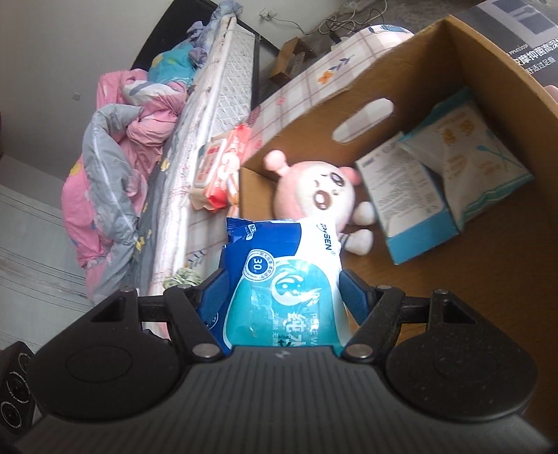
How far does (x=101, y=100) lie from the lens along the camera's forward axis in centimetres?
107.6

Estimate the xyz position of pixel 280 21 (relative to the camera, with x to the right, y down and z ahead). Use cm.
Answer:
(-1.3, -133.3, 145.4)

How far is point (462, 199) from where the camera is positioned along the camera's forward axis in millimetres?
192

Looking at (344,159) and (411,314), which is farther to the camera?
(344,159)

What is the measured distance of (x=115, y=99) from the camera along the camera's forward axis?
106.4 cm

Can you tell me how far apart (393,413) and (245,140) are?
1.839ft

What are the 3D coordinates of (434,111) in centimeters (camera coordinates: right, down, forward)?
(15.9, -10.8, 22.7)

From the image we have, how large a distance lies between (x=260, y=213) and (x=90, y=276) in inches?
53.64

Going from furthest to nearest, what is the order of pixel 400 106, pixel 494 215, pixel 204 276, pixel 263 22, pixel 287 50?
pixel 263 22 → pixel 287 50 → pixel 204 276 → pixel 400 106 → pixel 494 215

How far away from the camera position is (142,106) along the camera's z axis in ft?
3.200

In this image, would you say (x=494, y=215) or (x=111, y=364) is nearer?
(x=111, y=364)

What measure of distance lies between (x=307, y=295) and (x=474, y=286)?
175 millimetres

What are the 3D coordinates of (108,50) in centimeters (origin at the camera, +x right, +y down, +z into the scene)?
(-139.3, -131.1, 143.3)

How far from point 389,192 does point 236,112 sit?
90.0 cm

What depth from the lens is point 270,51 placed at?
1.680 m

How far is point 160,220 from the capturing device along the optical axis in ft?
2.432

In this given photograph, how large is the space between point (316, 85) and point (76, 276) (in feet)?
9.703

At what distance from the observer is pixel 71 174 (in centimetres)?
100.4

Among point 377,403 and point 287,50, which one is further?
point 287,50

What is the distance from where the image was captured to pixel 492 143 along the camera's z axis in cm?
17.2

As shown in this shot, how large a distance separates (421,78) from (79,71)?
2584mm

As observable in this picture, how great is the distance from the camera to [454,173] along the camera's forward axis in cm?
20.0

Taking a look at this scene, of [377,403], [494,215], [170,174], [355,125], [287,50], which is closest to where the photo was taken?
[377,403]
